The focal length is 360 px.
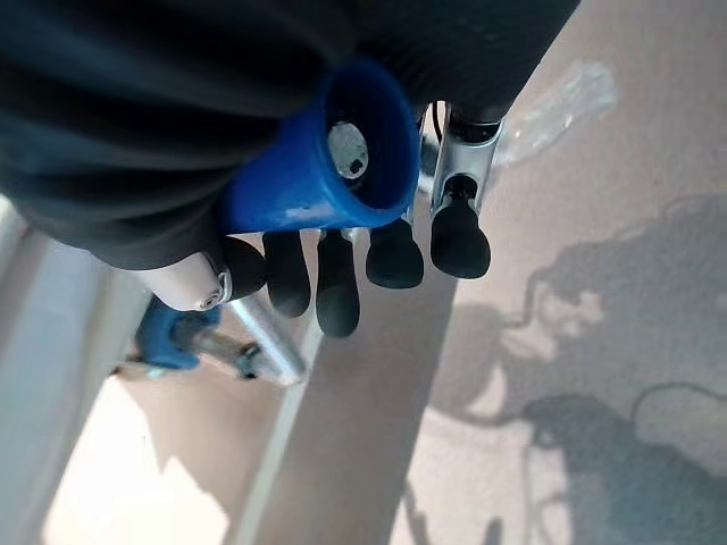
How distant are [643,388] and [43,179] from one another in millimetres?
526

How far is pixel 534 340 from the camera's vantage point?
0.483 meters

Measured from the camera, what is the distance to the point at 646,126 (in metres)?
0.477

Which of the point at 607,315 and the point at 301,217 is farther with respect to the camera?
the point at 607,315

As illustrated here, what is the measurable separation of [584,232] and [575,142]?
145mm

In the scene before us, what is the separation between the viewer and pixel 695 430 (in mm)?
363

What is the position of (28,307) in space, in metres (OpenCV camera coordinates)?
(-0.147, 0.008, 0.166)

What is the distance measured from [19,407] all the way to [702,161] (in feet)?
2.189

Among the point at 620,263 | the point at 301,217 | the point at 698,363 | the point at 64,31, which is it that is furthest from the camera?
the point at 620,263

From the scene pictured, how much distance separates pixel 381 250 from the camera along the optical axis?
0.409 feet

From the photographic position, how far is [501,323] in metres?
0.515

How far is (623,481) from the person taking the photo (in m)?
0.388

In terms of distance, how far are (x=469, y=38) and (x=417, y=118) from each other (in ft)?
0.078

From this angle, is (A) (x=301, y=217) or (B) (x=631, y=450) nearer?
(A) (x=301, y=217)

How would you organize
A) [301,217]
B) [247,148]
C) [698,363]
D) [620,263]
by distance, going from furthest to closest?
[620,263] → [698,363] → [301,217] → [247,148]

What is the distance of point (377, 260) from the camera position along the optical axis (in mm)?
126

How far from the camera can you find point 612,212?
470 millimetres

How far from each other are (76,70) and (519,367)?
1.748 ft

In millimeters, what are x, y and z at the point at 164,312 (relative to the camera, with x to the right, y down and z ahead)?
(-123, 16, 243)

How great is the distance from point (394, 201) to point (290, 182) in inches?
1.04

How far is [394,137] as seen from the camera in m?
0.085

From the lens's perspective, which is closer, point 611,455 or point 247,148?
point 247,148

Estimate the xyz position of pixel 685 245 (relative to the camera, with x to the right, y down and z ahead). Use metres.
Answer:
(0.391, -0.051, 0.413)
